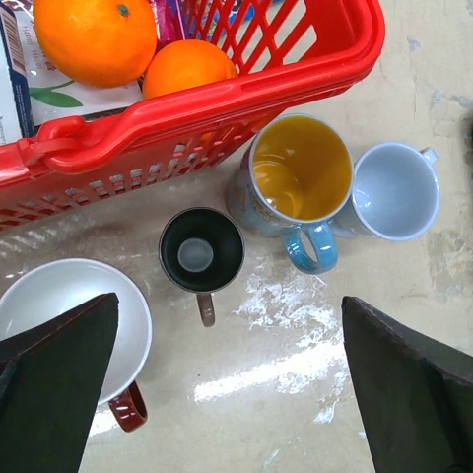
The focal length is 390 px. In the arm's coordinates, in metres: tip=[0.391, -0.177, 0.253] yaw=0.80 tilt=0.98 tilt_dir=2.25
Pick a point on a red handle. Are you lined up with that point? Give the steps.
Red handle: pixel (128, 406)
Where the gripper would land if lowered vertically: (199, 296)
Offset right in the picture ≈ -0.051 m
Offset up in the picture ≈ -0.084 m
Picture right, in the arm's axes = (cos(yaw), sin(yaw)) = (cos(0.80), sin(0.80)) = (0.697, 0.717)
Picture up, in the arm's axes = (-sin(yaw), cos(yaw)) = (-0.717, 0.697)
Move = offset right * picture right + offset up * picture up = -0.051 * (0.697, 0.717) + (-0.084) * (-0.717, 0.697) = (0.025, -0.095) m
Target = tip + move = (0.391, -0.177) + (0.025, -0.095) = (0.416, -0.272) m
Distance to move = sqrt(0.025^2 + (-0.095)^2) = 0.098 m
Lined up (within 0.02 m)? 0.098 >= 0.02, so no
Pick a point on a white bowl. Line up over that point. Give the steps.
White bowl: pixel (60, 285)
Where the gripper would land if lowered vertically: (199, 296)
Offset right in the picture ≈ -0.111 m
Offset up in the picture ≈ 0.008 m
Picture right, in the arm's axes = (cos(yaw), sin(yaw)) = (cos(0.80), sin(0.80)) = (0.697, 0.717)
Picture up, in the arm's axes = (-sin(yaw), cos(yaw)) = (-0.717, 0.697)
Move = offset right * picture right + offset up * picture up = -0.111 * (0.697, 0.717) + 0.008 * (-0.717, 0.697) = (-0.083, -0.074) m
Target = tip + move = (0.391, -0.177) + (-0.083, -0.074) = (0.308, -0.251) m
Distance to move = sqrt((-0.083)^2 + (-0.074)^2) = 0.111 m
Already lined up (within 0.02 m)? 0.111 >= 0.02, so no
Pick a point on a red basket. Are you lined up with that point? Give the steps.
Red basket: pixel (78, 163)
Where the gripper would land if lowered vertically: (199, 296)
Offset right in the picture ≈ -0.056 m
Offset up in the picture ≈ 0.049 m
Picture right, in the arm's axes = (cos(yaw), sin(yaw)) = (cos(0.80), sin(0.80)) = (0.697, 0.717)
Picture up, in the arm's axes = (-sin(yaw), cos(yaw)) = (-0.717, 0.697)
Move = offset right * picture right + offset up * picture up = -0.056 * (0.697, 0.717) + 0.049 * (-0.717, 0.697) = (-0.074, -0.006) m
Target = tip + move = (0.391, -0.177) + (-0.074, -0.006) = (0.317, -0.183) m
Distance to move = sqrt((-0.074)^2 + (-0.006)^2) = 0.074 m
Lined up (within 0.02 m)? 0.074 >= 0.02, so no
